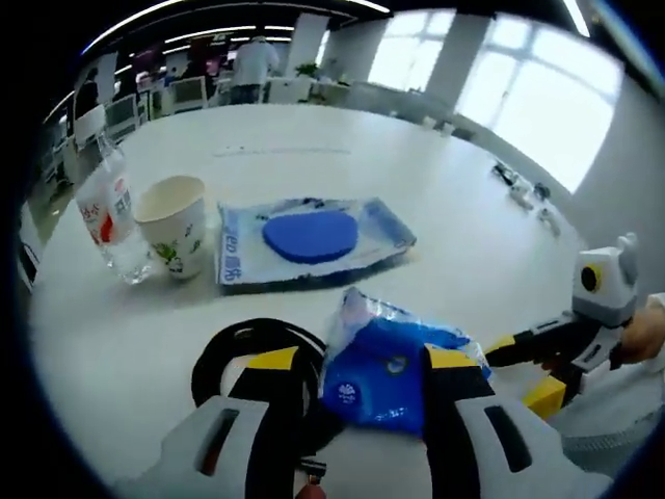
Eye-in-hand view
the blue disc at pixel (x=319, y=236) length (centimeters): 10.4
